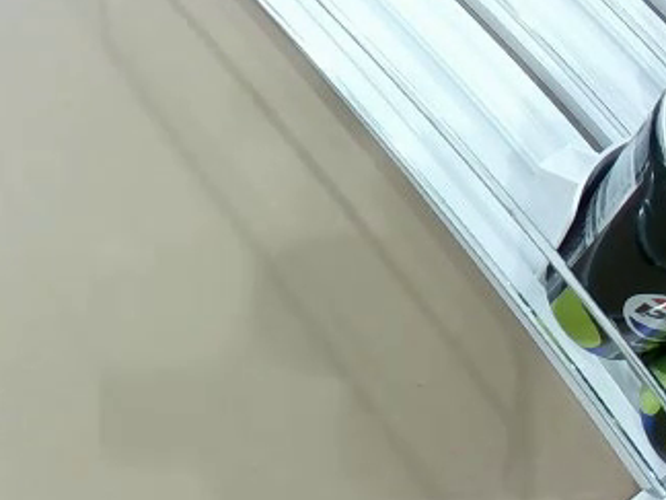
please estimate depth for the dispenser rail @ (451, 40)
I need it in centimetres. 29.4 cm
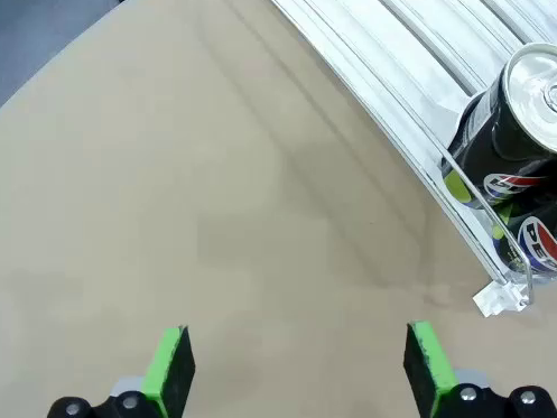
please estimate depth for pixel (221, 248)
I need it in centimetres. 27.1 cm
